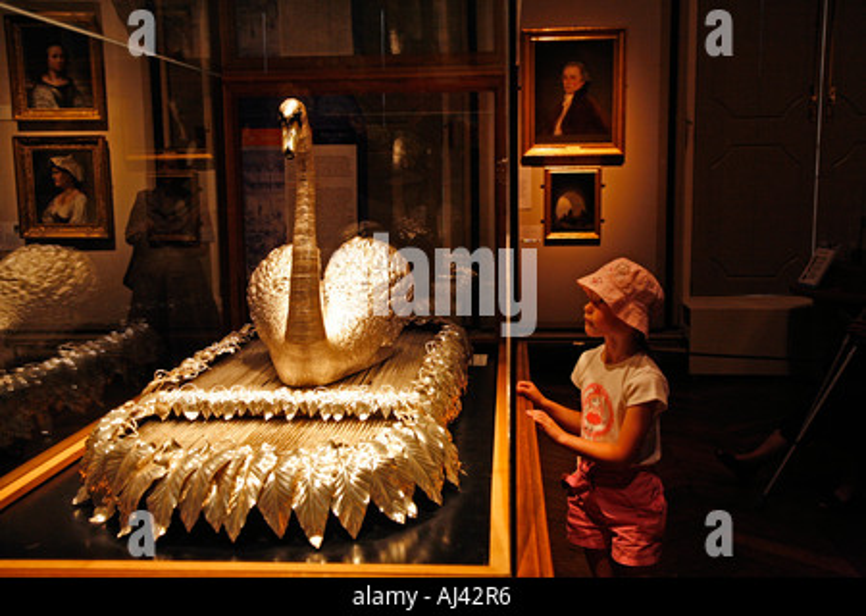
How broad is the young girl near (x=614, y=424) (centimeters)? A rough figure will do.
29

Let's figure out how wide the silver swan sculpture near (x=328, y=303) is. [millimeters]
502

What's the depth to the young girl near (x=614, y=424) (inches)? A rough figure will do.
95

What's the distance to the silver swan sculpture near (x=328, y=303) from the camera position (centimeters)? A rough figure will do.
337

